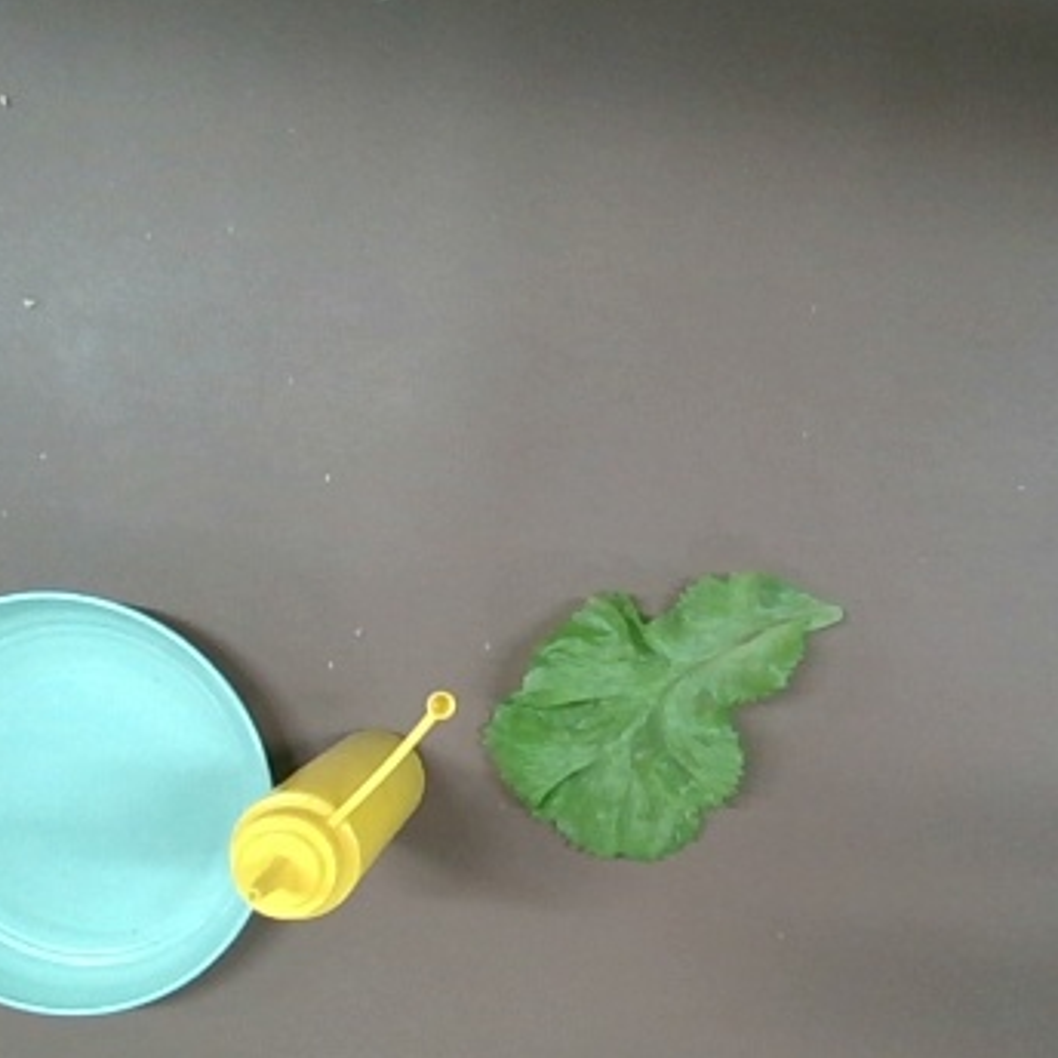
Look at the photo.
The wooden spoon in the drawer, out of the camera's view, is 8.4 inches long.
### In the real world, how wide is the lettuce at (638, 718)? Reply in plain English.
A gripper closing on the lettuce at (638, 718) needs an opening of about 10.2 centimetres.

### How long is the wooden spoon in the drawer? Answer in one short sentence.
The wooden spoon is 8.4 inches long.

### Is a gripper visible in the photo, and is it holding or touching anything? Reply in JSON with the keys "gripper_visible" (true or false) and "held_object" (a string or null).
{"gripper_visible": false, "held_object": null}

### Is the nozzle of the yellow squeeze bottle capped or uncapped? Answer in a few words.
Uncapped

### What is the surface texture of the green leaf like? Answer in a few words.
Crinkled, with frilly edges

